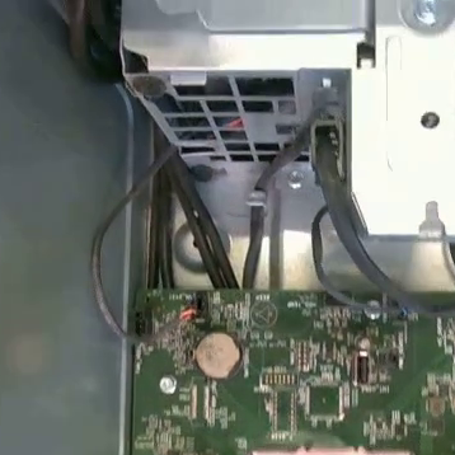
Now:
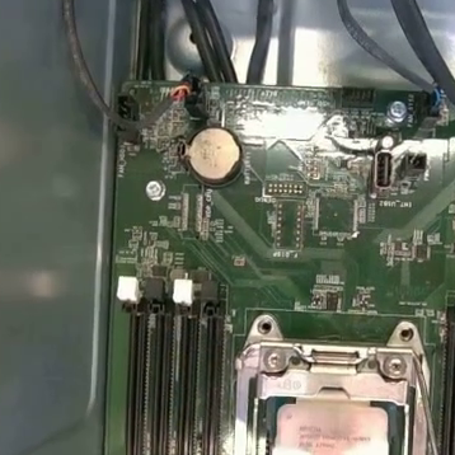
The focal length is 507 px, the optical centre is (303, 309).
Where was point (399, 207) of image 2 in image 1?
[379, 392]
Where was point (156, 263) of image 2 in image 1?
[171, 447]
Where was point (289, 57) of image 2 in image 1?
[279, 256]
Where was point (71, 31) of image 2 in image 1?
[97, 286]
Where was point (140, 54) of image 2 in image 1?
[151, 258]
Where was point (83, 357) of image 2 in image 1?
out of view
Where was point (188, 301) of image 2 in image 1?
out of view
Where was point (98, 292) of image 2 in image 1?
out of view
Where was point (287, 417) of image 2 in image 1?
out of view
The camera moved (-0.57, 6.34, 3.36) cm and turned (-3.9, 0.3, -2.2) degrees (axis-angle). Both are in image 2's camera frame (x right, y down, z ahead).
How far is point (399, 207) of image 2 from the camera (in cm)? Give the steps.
Same point in image 1: (379, 392)
Lens distortion: small
Without the rotation = (379, 392) rotated by (3.9, -0.3, 2.2) degrees = (373, 360)
Parallax in y = 360 − 207 = 153 px
Pixels from centre = 360 − 309 = 51 px
Depth = (focal length × move down − pixels from centre × move ahead) / parallax = (507 × 6.34 − 51 × 3.36) / 153 = (3214.38 − 171.36) / 153 = 3043.02 / 153 = 19.9 cm
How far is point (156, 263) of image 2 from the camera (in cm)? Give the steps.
Same point in image 1: (171, 447)
Lens distortion: small
Without the rotation = (171, 447) rotated by (3.9, -0.3, 2.2) degrees = (166, 406)
Parallax in y = 406 − 263 = 143 px
Pixels from centre = 406 − 309 = 97 px
Depth = (focal length × move down − pixels from centre × move ahead) / parallax = (507 × 6.34 − 97 × 3.36) / 143 = (3214.38 − 325.92) / 143 = 2888.46 / 143 = 20.2 cm
